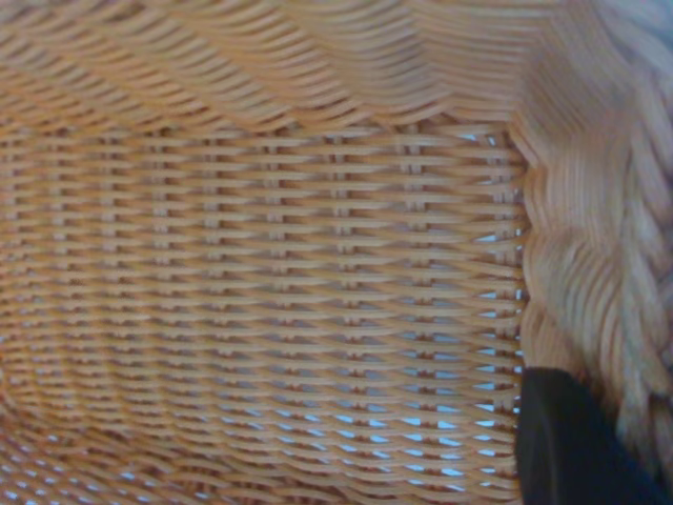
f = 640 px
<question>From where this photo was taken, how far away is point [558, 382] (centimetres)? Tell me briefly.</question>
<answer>Looks like 11.7 centimeters.</answer>
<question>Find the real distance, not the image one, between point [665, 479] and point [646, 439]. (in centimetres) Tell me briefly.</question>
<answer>Approximately 0.7 centimeters.</answer>
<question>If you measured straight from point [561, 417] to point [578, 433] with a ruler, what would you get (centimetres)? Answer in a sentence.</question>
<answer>I get 0.5 centimeters.</answer>
